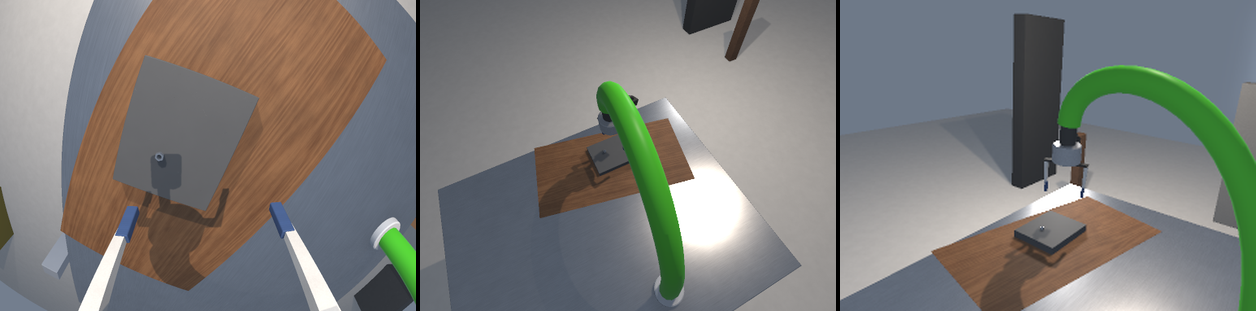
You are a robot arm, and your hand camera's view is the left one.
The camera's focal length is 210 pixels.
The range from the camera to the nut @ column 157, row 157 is twenty-five centimetres.
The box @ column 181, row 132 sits twenty-four centimetres from the camera.
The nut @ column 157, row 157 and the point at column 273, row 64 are eighteen centimetres apart.
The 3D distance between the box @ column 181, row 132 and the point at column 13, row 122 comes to one hundred fifty-five centimetres.
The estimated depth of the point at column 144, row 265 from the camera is thirty-six centimetres.
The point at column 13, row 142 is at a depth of one hundred five centimetres.
